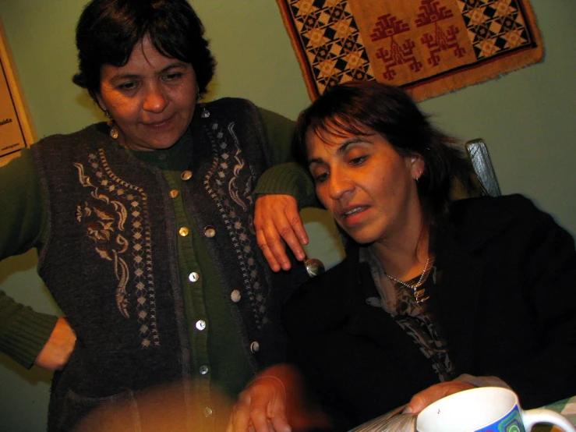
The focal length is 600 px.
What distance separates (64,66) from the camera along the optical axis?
2.49 metres

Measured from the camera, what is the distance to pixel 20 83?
8.29ft

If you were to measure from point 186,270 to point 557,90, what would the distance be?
1.51 meters

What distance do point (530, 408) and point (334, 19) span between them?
1.64 m

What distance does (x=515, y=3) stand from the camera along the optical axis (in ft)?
6.75

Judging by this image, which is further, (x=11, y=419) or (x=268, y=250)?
(x=11, y=419)

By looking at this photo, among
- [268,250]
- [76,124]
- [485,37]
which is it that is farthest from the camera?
[76,124]

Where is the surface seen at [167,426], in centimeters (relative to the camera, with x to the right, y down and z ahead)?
(-25, 44, 126)

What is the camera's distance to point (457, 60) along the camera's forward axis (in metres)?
2.13

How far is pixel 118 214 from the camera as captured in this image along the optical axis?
51.7 inches

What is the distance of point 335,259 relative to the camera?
2324mm

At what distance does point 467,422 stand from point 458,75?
5.79 feet

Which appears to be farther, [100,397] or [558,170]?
[558,170]

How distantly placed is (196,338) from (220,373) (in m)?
0.10

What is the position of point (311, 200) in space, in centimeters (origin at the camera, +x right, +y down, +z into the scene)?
(5, -4, 140)

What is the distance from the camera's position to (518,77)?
211 centimetres

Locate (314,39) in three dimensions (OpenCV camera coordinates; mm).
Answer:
(99, -659, 2236)

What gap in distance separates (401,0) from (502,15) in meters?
0.35

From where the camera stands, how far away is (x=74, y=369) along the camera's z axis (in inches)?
49.7

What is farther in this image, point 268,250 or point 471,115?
point 471,115

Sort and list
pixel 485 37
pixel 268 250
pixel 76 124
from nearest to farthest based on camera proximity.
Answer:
pixel 268 250, pixel 485 37, pixel 76 124

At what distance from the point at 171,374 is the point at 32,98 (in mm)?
1740

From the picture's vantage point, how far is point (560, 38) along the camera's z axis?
206 cm
